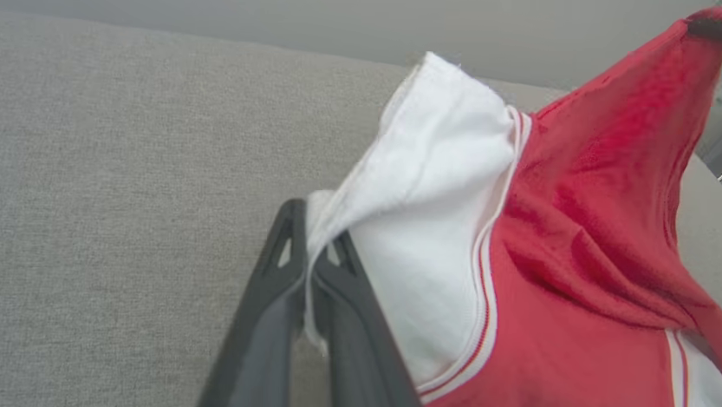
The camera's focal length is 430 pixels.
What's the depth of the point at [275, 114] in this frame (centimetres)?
The depth is 36.2 centimetres.
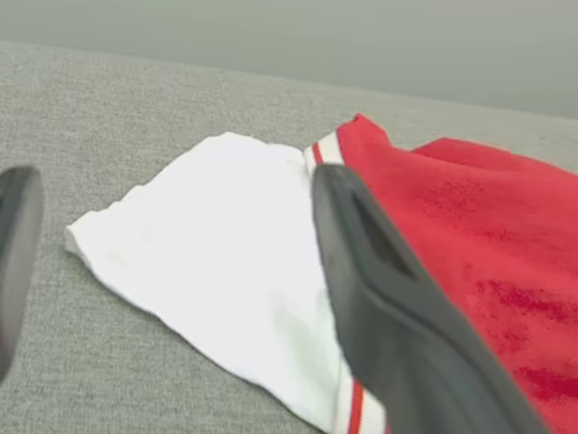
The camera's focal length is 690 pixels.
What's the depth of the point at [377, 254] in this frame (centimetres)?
The depth is 9.2 centimetres.
